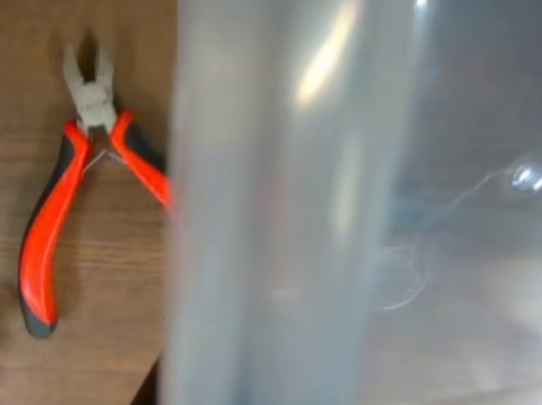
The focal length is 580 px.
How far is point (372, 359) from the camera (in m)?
0.235
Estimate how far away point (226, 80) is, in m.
0.216
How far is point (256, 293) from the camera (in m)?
0.230
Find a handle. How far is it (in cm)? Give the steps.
Position in the image: (45, 224)
Edge pixels: (30, 333), (68, 121)
Size in the image = √((68 - 30)² + (333 - 121)²) = 215 px
Actual size ≈ 8.1 cm
Distance = focal length · actual size / size in the image = 580 · 8.1 / 215 = 21.9 cm
